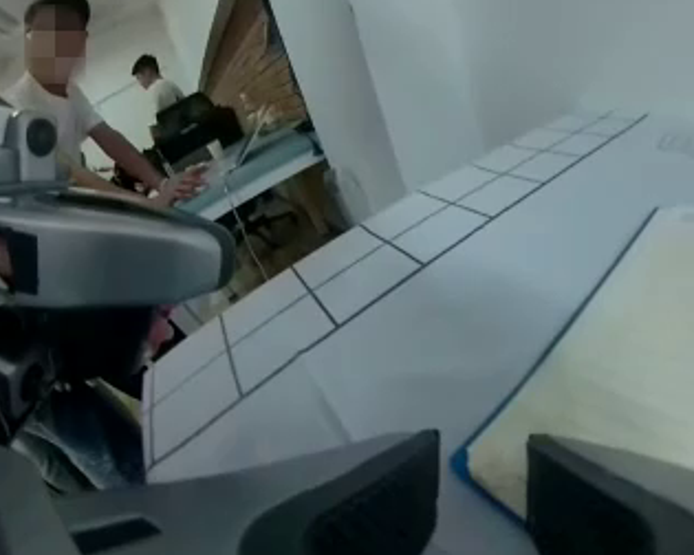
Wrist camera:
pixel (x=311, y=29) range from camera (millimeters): 577
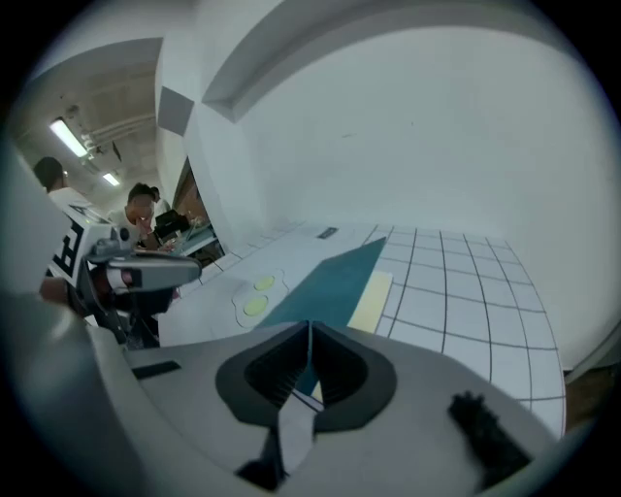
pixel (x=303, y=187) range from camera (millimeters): 550
